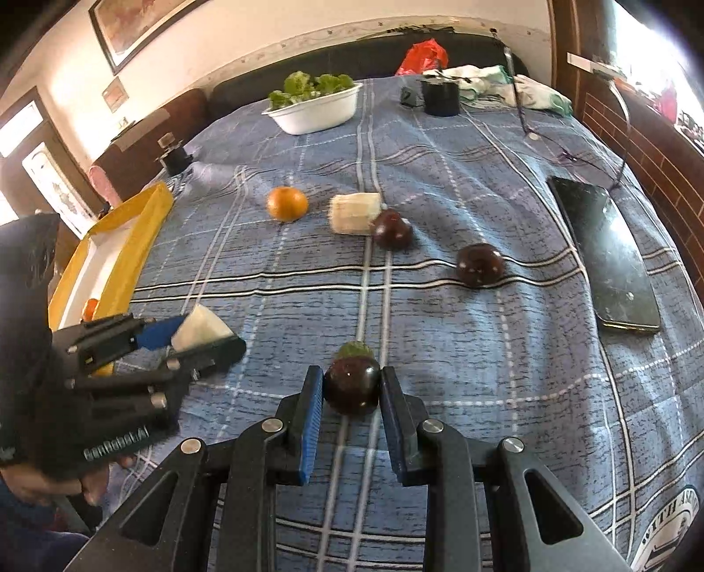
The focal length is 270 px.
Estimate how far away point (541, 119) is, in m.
0.26
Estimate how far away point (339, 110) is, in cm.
30.0
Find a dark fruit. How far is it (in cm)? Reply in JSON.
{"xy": [352, 385], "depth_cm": 11.2}
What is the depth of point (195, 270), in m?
0.23
